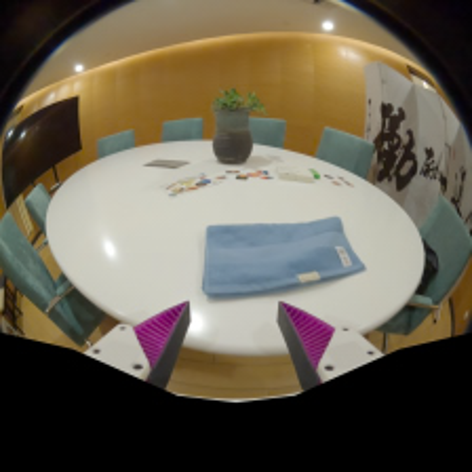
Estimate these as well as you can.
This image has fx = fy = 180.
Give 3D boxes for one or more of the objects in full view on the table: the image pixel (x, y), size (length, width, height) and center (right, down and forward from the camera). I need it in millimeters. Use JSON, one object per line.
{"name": "blue folded towel", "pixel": [262, 258], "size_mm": [329, 168, 32], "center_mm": [106, 34, 355]}

